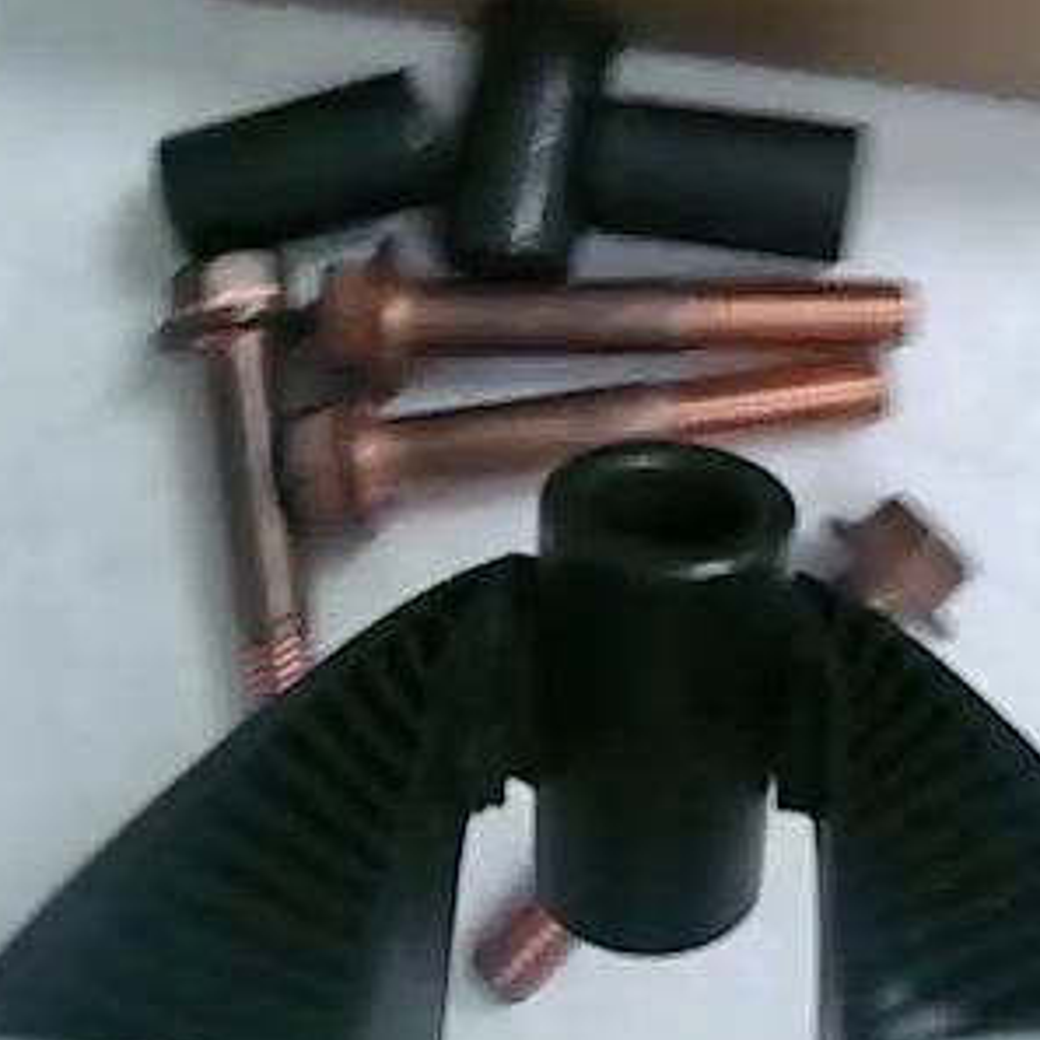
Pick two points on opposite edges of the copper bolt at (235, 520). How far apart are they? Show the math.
True size ~ 5.6 cm
Opposite edges: (218, 258), (247, 681)
Apparent size = sqrt((247 - 218)**2 + (681 - 258)**2) = 424 px
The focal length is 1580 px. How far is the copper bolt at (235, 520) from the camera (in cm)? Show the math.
Distance = focal length * true size / apparent size = 1580 * 5.6 / 424 = 20.9 cm
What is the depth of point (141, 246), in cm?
22.3
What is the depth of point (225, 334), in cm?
20.9
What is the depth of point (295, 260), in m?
0.221
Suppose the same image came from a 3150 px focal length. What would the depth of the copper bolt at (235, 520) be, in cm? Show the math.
Distance = focal length * true size / apparent size = 3150 * 5.6 / 424 = 41.6 cm
